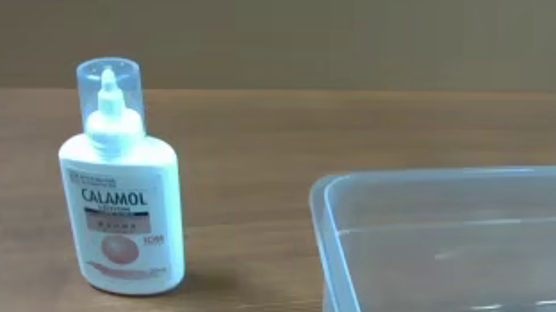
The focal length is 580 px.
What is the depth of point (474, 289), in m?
0.353
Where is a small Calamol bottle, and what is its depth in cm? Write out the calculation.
Pixel: (118, 163)
Opposite edges: (65, 185), (176, 168)
Size in pixels = sqrt((176 - 65)**2 + (185 - 168)**2) = 112 px
Real size ~ 6.0 cm
Distance = focal length * real size / size in pixels = 580 * 6.0 / 112 = 31.1 cm
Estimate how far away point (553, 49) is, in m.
0.665
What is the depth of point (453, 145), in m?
0.550
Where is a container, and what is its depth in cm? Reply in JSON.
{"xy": [505, 270], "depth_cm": 34.8}
